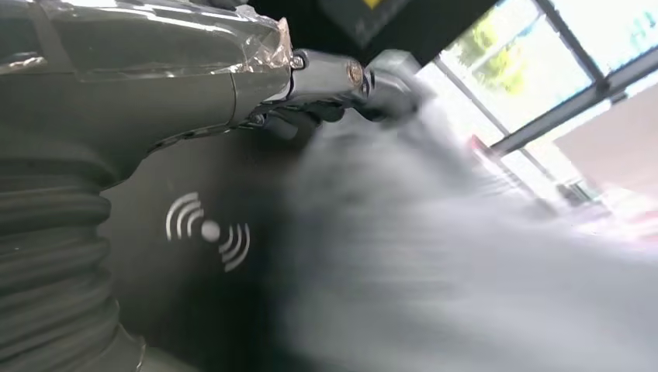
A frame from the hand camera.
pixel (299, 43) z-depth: 10.3 inches
